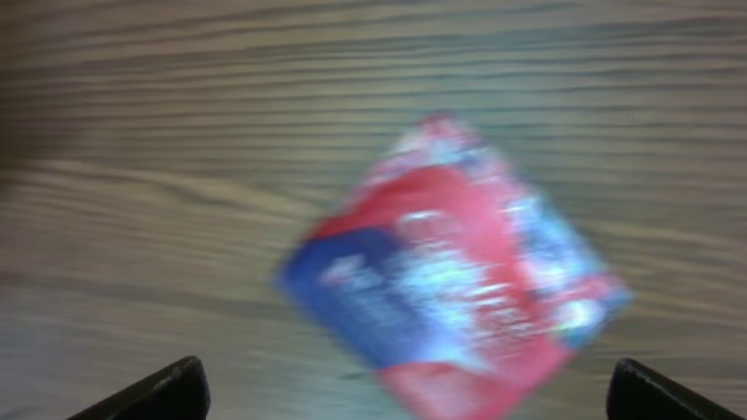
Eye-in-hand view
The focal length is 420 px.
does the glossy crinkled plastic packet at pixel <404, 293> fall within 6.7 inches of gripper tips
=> yes
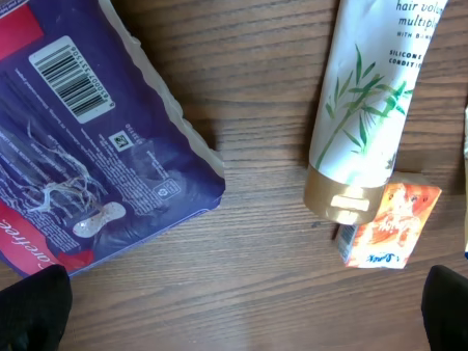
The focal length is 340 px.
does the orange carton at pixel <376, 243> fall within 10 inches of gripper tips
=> yes
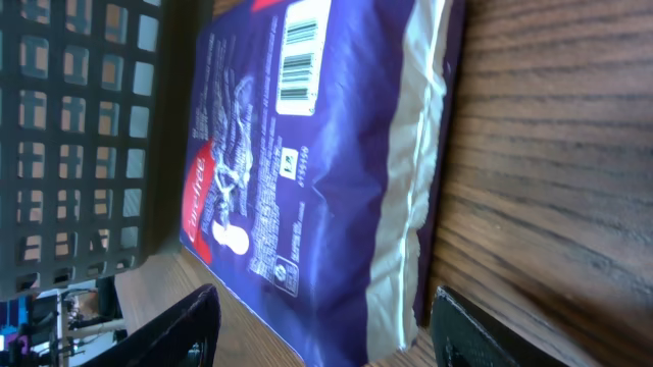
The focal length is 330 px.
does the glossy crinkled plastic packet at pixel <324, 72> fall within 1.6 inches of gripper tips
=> no
